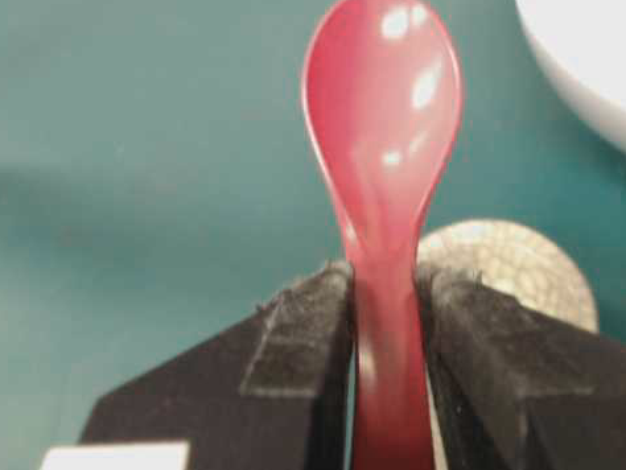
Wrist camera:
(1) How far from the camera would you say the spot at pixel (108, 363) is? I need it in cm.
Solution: 28.2 cm
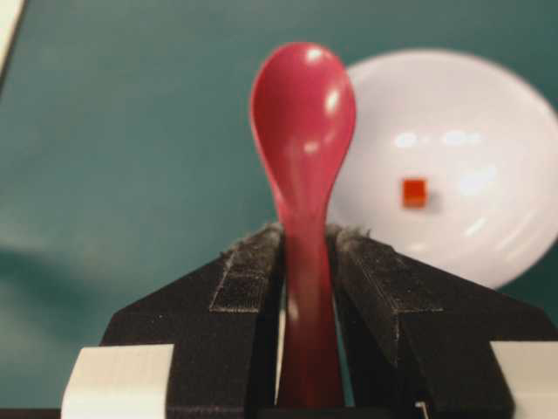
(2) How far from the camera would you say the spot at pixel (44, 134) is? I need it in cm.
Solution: 44.1 cm
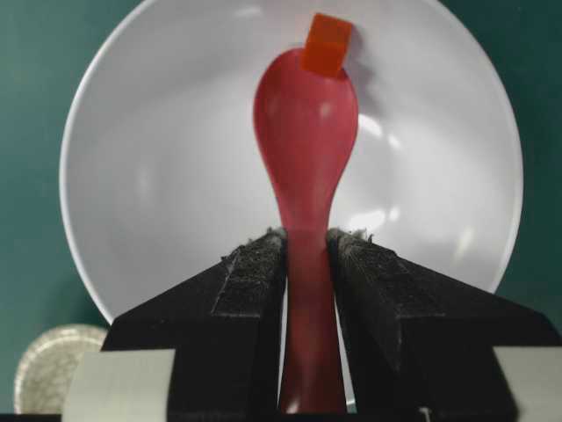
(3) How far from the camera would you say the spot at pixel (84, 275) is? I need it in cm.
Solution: 20.1 cm
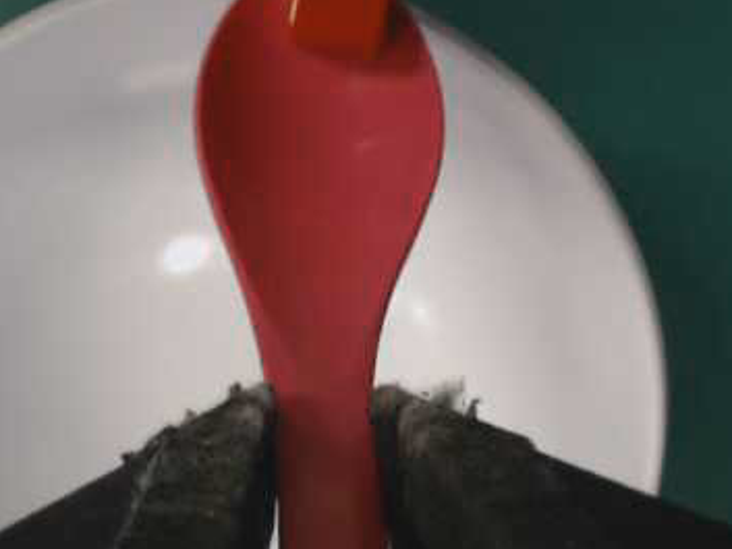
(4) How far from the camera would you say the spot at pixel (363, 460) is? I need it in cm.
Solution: 15.7 cm
